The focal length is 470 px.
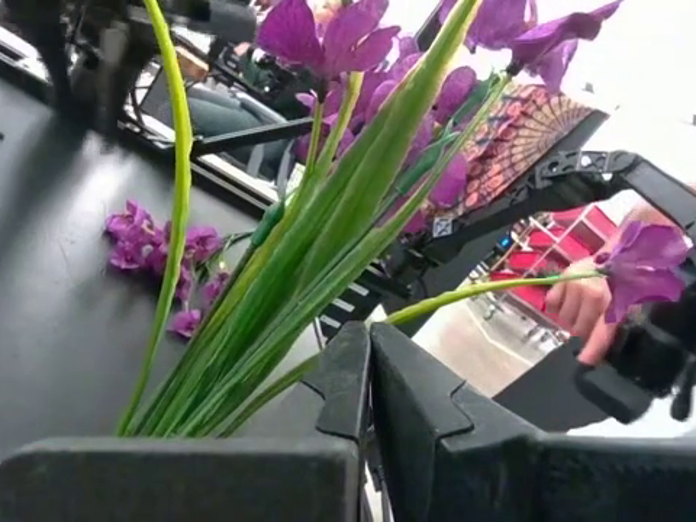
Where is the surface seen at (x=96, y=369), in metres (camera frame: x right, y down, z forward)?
(-0.183, 0.079, 0.331)

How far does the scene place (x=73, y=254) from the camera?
1.350 feet

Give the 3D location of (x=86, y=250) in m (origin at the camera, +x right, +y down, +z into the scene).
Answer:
(-0.245, -0.010, 0.427)

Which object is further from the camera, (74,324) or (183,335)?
(183,335)

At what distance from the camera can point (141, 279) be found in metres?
0.448

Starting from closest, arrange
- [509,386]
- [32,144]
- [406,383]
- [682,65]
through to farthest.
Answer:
[406,383] < [32,144] < [509,386] < [682,65]

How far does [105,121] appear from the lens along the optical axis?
0.675 meters

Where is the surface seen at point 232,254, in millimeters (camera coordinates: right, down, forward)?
(-152, -8, 613)

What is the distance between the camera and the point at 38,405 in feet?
0.921

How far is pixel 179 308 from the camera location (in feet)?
1.487

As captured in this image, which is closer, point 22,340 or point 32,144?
point 22,340

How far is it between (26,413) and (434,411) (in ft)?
0.984

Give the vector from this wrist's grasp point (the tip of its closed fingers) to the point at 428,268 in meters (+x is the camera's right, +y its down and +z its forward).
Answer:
(0.144, -0.005, 0.779)

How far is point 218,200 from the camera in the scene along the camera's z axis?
28.65 inches

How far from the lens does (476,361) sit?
134.61 inches

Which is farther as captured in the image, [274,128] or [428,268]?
[428,268]

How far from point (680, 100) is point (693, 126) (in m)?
0.178

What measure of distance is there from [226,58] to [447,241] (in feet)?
4.355

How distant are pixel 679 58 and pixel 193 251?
3.458 metres

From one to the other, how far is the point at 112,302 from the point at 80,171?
0.218m

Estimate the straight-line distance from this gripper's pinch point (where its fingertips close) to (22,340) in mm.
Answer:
306

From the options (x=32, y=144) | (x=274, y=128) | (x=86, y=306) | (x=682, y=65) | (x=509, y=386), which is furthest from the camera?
(x=682, y=65)

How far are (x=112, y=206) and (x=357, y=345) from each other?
1.662ft

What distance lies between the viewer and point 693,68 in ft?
9.387

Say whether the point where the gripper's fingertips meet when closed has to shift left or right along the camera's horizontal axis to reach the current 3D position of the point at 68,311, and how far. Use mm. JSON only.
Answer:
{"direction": "left", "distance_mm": 224}

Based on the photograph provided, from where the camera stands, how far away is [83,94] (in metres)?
0.647

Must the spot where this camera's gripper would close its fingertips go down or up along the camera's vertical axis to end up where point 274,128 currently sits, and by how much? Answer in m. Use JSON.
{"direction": "up", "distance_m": 0.222}
